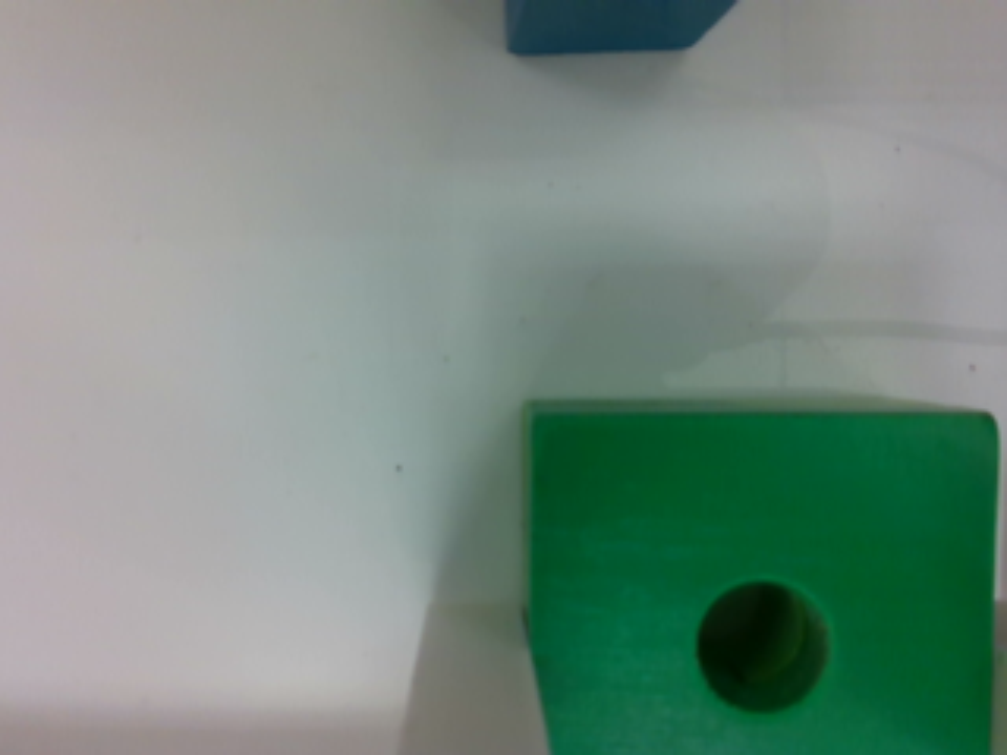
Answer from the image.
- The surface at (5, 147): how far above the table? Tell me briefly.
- The surface at (5, 147) is 0.0 centimeters above the table.
